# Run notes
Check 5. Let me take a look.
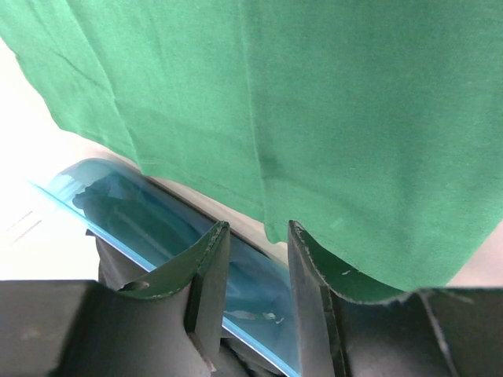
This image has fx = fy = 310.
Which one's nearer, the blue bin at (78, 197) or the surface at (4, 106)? the blue bin at (78, 197)
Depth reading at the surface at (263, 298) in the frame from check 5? around 27.0 cm
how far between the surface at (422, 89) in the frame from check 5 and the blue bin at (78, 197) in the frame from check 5 around 28.5 cm
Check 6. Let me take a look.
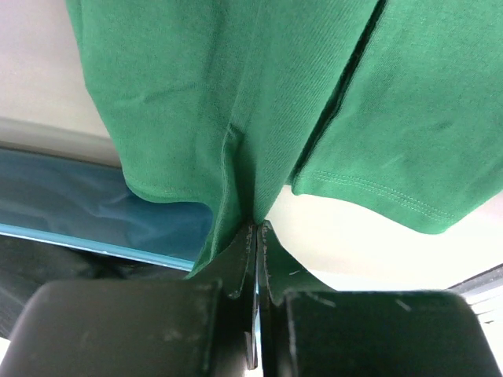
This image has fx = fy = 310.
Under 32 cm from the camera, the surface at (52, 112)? yes
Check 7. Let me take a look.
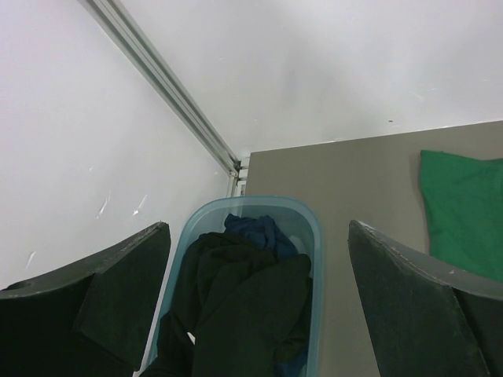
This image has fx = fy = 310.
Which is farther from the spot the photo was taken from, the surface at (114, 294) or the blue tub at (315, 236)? the blue tub at (315, 236)
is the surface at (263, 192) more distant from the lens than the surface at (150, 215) yes
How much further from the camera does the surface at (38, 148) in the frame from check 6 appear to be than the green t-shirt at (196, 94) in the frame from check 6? around 7.4 cm
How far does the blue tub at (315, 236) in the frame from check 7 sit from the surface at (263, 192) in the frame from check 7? around 19.2 cm
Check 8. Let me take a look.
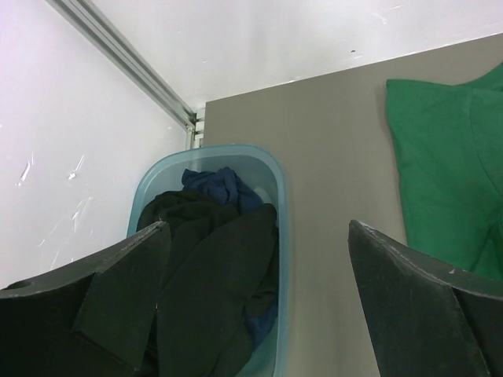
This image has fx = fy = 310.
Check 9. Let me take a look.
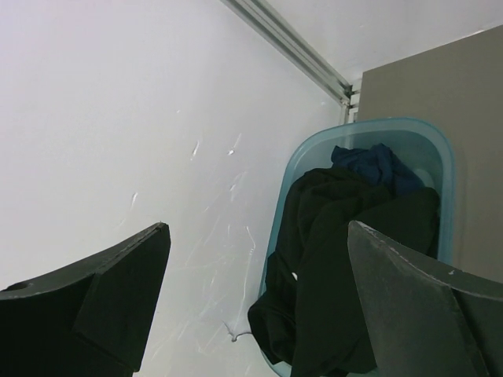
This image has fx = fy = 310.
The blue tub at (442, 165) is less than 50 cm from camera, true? yes
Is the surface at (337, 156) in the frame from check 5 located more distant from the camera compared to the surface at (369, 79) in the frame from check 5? yes
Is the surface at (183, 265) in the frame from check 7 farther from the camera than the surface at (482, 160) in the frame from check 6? yes
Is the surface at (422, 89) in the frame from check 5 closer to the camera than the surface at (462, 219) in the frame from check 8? yes
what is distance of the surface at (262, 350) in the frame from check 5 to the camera around 20.7 cm
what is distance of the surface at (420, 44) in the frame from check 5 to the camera around 9.4 cm
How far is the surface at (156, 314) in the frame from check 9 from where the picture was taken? around 36.7 cm
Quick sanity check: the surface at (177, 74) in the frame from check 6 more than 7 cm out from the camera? yes
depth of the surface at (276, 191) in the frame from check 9 around 50.6 cm
